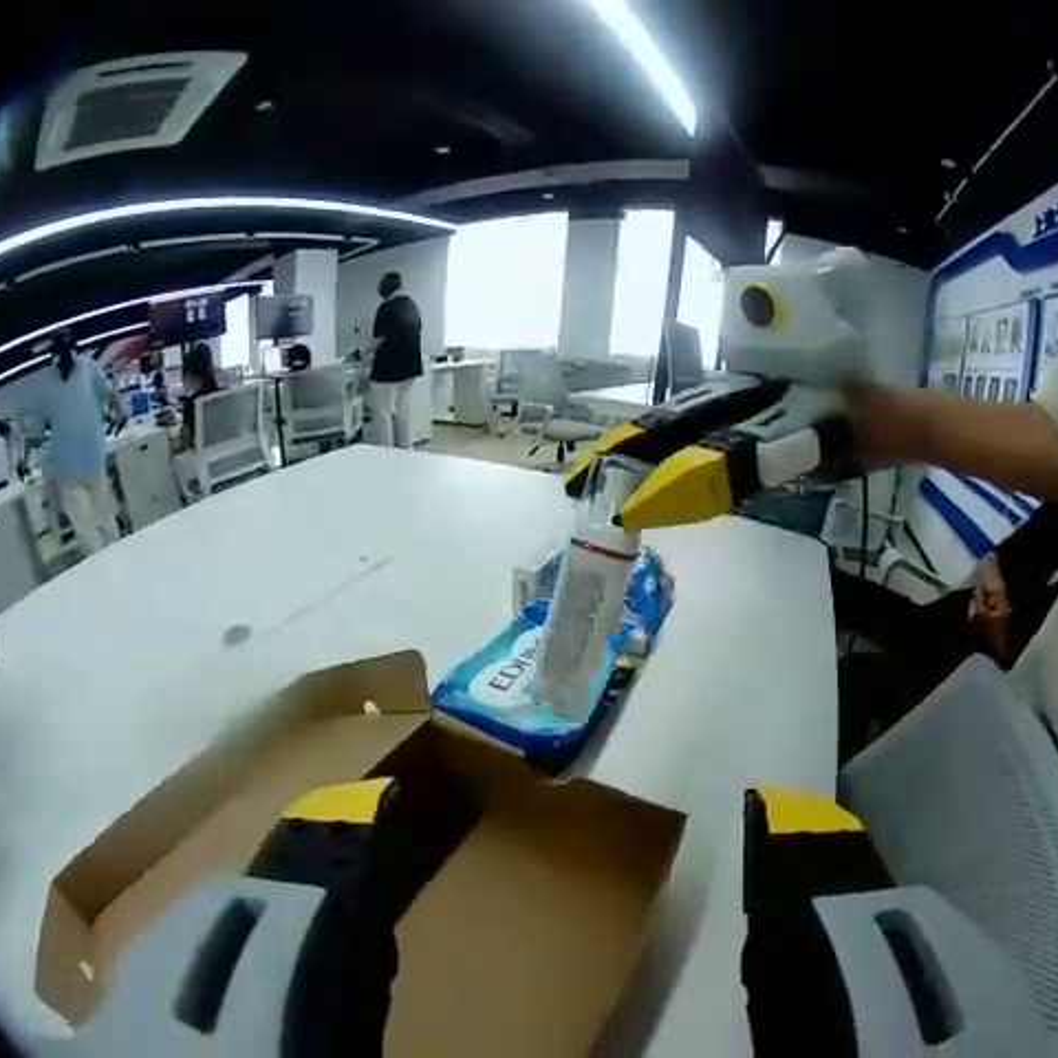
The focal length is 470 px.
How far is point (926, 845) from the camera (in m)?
0.203
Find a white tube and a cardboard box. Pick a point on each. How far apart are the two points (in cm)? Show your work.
White tube: pixel (600, 556), depth ≈ 18.9 cm
Cardboard box: pixel (521, 937), depth ≈ 20.7 cm
Gap in the image plane ≈ 22.0 cm
Depth gap = 20.7 - 18.9 = 1.8 cm
Straight-line distance = sqrt(gap in the image plane^2 + depth gap^2) = sqrt(22.0^2 + 1.8^2) = 22.1 cm
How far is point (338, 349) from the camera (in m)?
4.964
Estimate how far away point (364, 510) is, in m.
0.740
